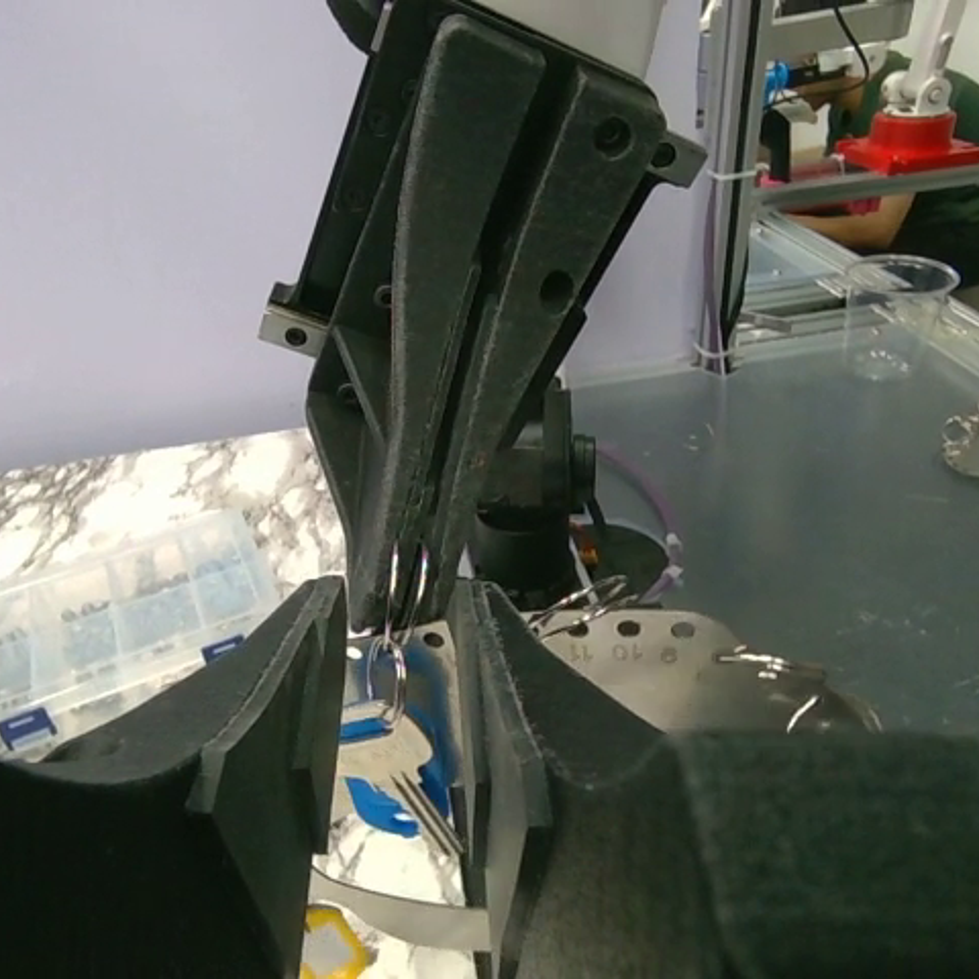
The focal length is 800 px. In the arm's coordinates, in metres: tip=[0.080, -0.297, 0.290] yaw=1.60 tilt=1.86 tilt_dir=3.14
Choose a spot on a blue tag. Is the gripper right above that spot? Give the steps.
Blue tag: at (33, 723)
Spot straight below the gripper: (418, 696)
Error right in the picture ~ -0.251 m
Error up in the picture ~ 0.195 m, after correcting for the viewing angle (in raw pixels, the point is below the landing spot)
Picture right, in the arm's axes = (cos(yaw), sin(yaw)) = (cos(1.60), sin(1.60)) = (-0.029, 1.000)
Picture up, in the arm's axes = (-sin(yaw), cos(yaw)) = (-1.000, -0.029)
Move = error right * picture right + error up * picture up = -0.251 * (-0.029, 1.000) + 0.195 * (-1.000, -0.029) = (-0.188, -0.257) m
New position = tip + move = (0.080, -0.297) + (-0.188, -0.257) = (-0.108, -0.554) m
Length of the move = sqrt((-0.188)**2 + (-0.257)**2) = 0.318 m
Lined up (within 0.02 m)? 0.318 >= 0.02, so no
